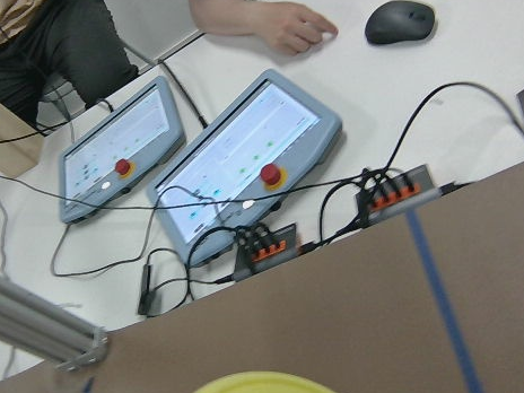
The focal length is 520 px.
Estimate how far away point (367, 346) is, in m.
0.45
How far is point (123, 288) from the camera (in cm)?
82.2
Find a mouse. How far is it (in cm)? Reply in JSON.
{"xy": [400, 20], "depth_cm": 75.6}
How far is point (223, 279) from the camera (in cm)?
67.5
